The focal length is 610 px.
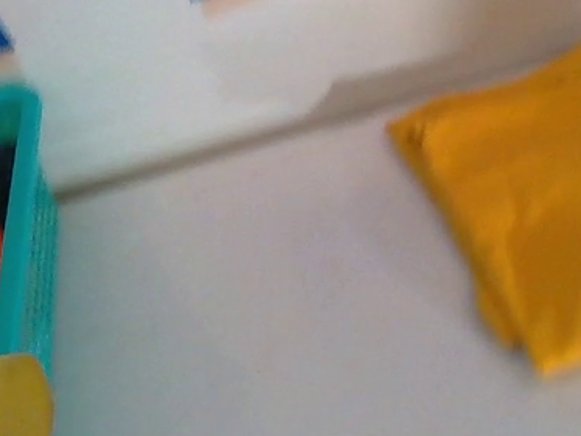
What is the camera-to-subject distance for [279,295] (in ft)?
1.343

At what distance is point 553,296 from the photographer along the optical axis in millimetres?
346

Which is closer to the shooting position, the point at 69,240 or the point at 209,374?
the point at 209,374

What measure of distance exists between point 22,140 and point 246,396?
0.209 m

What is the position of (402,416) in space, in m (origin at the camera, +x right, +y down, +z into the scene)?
(0.062, 0.109, 0.345)

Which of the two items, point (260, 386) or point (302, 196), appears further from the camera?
point (302, 196)

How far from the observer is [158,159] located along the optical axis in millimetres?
513

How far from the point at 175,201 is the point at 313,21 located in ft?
0.568

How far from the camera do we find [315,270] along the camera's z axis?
1.362 feet

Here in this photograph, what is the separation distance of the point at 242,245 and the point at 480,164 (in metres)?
0.175

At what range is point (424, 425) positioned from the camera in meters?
0.339

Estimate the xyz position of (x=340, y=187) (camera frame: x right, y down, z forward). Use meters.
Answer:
(0.037, -0.023, 0.453)

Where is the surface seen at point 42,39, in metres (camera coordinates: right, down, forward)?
(-0.169, -0.122, 0.421)

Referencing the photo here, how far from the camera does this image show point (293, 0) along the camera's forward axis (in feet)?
1.406

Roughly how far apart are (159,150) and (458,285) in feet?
0.866

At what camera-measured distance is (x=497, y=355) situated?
0.353 meters

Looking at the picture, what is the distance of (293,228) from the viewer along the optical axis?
1.446 ft

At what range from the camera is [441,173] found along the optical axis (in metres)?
0.410

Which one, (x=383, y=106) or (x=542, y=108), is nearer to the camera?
(x=542, y=108)

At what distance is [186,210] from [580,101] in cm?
30.5

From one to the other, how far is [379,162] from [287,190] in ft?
0.238
